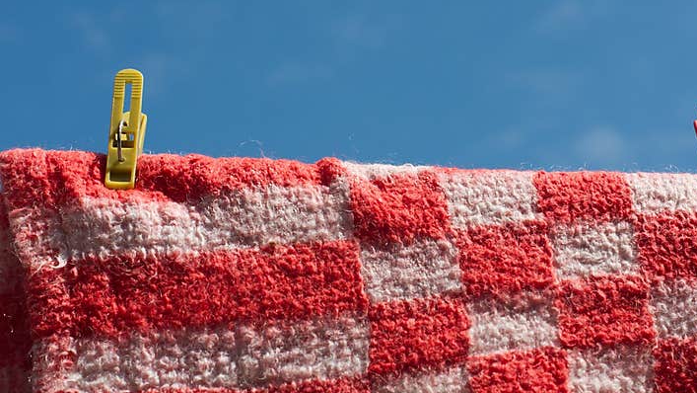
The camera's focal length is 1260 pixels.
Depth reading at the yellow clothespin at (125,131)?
71.7 cm.

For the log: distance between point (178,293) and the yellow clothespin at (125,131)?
9.8 cm.

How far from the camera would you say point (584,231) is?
75.3 cm.

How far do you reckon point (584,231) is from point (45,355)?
31.5 cm.

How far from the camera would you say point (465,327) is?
72.1 cm.

